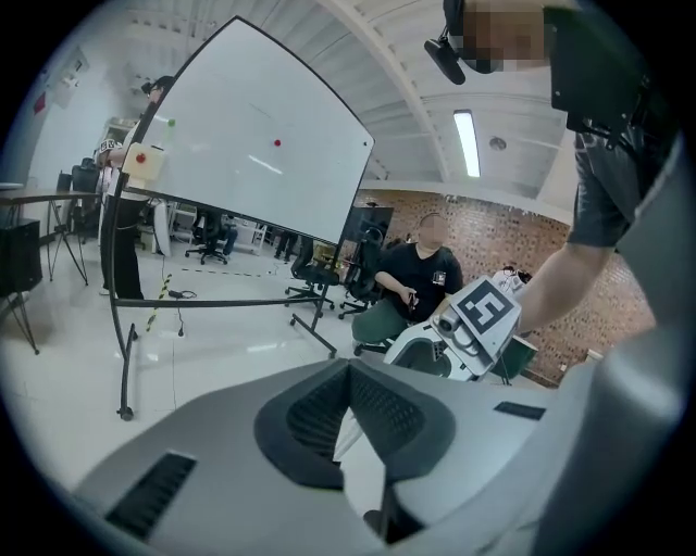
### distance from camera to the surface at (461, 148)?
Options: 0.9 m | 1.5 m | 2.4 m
2.4 m

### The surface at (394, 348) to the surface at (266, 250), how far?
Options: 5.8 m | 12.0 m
5.8 m

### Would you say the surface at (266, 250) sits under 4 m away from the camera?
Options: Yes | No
No

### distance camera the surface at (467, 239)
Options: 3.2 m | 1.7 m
3.2 m

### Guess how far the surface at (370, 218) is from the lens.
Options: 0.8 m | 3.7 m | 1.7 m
3.7 m

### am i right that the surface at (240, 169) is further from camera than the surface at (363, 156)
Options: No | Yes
No

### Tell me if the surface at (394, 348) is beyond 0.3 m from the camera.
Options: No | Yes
No

